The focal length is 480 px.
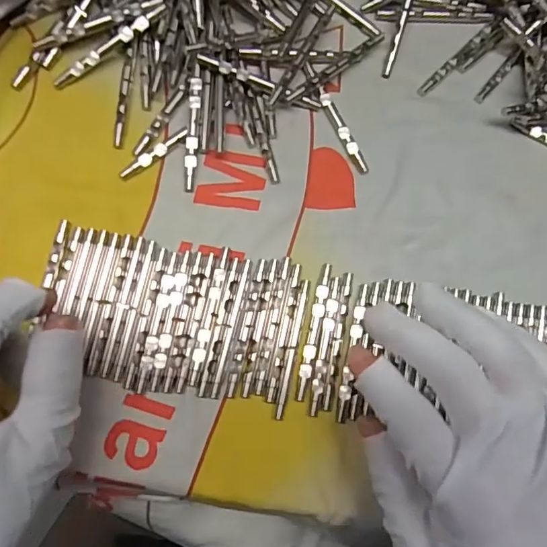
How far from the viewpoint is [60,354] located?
184mm

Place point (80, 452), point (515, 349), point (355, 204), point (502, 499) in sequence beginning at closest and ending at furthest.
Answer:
1. point (502, 499)
2. point (515, 349)
3. point (80, 452)
4. point (355, 204)

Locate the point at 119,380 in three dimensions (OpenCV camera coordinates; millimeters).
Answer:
(-73, 51, 229)

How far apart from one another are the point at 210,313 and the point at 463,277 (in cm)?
13.3

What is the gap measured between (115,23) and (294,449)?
23.1 cm

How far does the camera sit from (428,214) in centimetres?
25.8

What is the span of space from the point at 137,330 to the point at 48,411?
0.204ft

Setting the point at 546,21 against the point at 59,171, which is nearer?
the point at 59,171

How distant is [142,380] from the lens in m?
0.229

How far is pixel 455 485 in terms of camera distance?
17.0 centimetres

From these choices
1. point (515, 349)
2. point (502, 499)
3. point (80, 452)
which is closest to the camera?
point (502, 499)

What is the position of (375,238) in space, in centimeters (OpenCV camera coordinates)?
(5.3, -1.8, 25.4)

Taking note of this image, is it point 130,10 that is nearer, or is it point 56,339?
point 56,339

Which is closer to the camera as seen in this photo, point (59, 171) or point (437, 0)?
point (59, 171)

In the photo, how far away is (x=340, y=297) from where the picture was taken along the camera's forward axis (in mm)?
244

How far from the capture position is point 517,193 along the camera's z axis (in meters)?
0.266

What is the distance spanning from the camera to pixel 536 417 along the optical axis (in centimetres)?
18.0

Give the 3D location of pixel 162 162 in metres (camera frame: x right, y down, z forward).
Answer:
(-0.057, -0.057, 0.249)

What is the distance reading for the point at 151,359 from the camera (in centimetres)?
23.1

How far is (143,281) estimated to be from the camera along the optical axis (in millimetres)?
236

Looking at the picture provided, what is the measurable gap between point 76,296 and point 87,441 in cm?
6.8

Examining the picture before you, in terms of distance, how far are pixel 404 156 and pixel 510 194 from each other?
6.3 cm

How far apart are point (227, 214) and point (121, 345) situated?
0.083 m
